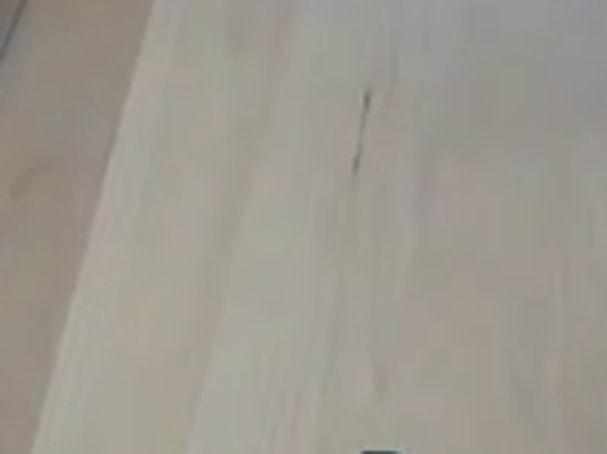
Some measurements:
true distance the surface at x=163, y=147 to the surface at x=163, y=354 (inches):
2.4
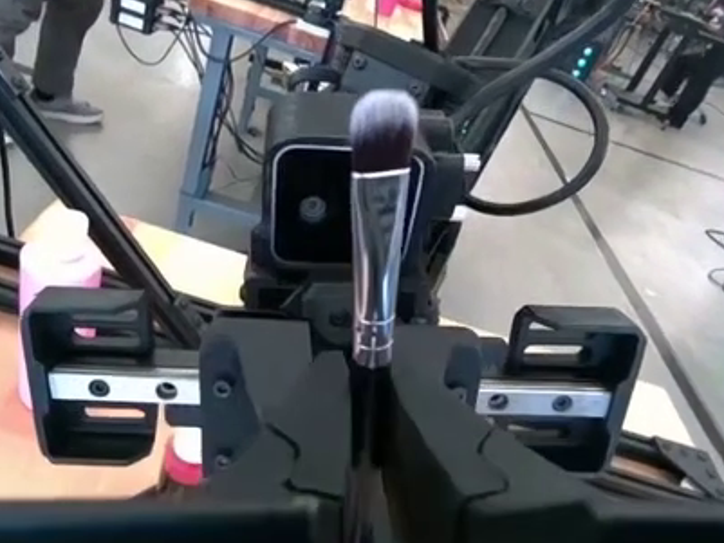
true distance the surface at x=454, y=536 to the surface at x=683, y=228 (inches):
172.8
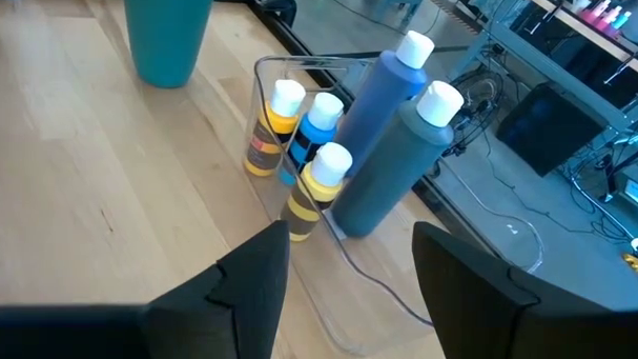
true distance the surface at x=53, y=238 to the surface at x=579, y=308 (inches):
11.8
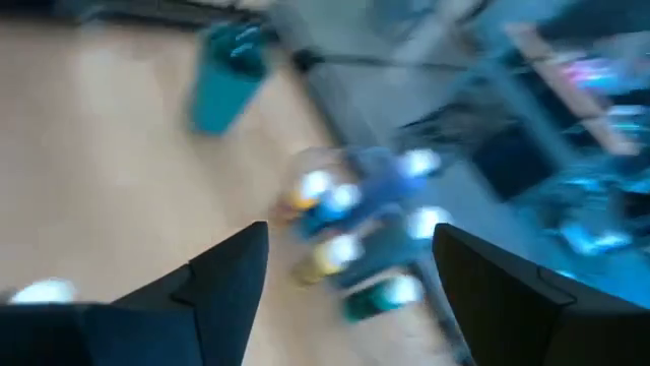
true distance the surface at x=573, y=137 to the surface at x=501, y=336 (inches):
116.4
